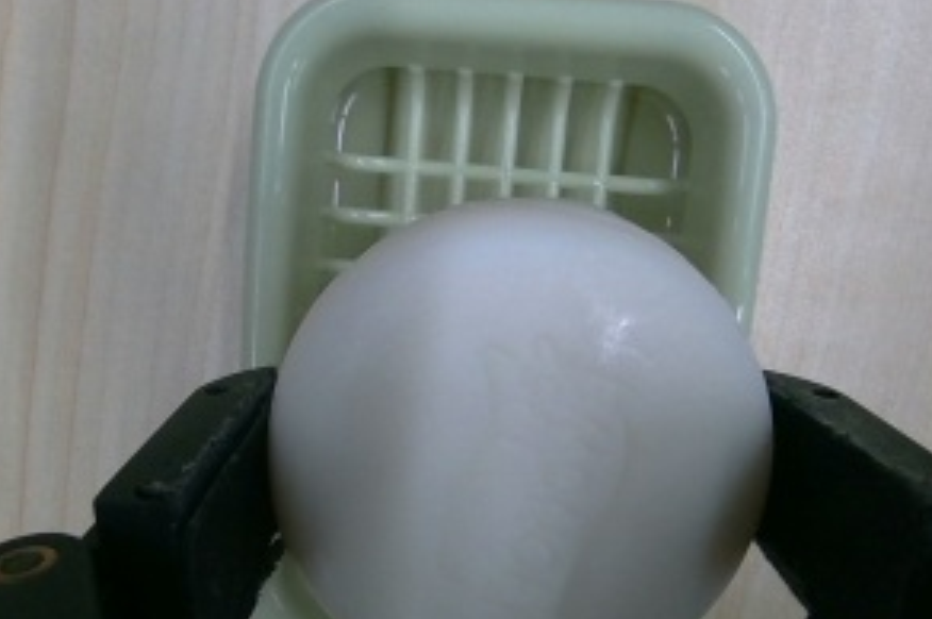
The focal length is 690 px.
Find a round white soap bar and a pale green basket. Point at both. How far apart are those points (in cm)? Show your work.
Round white soap bar: at (521, 406), depth ≈ 7.3 cm
Pale green basket: at (448, 97), depth ≈ 12.6 cm
Gap across the image ≈ 5.4 cm
Depth gap = 12.6 - 7.3 = 5.3 cm
Distance = √(gap across the image² + depth gap²) = √(5.4² + 5.3²) = 7.6 cm
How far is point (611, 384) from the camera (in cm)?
7.2
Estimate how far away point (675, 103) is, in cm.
11.9
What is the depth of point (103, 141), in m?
0.148
